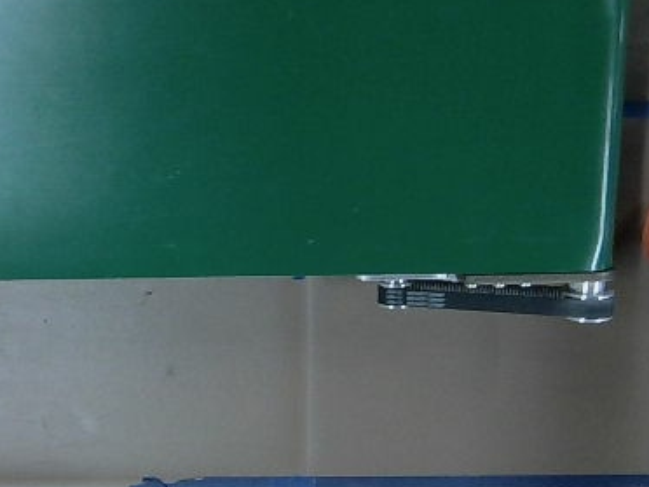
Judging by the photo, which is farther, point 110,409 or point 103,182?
point 110,409

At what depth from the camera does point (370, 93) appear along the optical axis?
40.2cm

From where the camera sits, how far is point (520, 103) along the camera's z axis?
406 millimetres

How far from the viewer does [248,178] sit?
40.9 cm

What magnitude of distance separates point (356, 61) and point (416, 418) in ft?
0.783

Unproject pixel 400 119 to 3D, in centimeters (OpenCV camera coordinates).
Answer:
(3.8, -6.2, 40.5)

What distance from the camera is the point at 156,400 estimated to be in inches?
20.10

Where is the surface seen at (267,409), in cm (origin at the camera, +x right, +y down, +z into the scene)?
(-3.6, 10.6, 51.4)

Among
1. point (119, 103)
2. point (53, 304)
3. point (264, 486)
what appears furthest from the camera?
point (264, 486)

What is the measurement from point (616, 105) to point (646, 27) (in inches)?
3.54

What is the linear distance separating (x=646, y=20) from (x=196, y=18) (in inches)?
10.23

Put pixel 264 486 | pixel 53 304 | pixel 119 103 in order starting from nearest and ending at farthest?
pixel 119 103, pixel 53 304, pixel 264 486

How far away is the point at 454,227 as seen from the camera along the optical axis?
0.418m

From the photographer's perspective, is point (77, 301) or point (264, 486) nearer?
point (77, 301)

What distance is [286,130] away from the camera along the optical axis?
0.404 metres

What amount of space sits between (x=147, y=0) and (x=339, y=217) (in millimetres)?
142

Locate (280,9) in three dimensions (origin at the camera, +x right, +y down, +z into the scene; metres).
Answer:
(-0.022, -0.113, 0.391)

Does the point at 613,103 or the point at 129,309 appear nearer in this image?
the point at 613,103

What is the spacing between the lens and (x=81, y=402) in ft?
1.670

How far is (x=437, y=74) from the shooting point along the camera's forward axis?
0.401m

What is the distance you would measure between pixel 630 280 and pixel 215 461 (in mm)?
287

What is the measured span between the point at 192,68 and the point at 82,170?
7.6 cm

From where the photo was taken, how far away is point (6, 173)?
403 mm
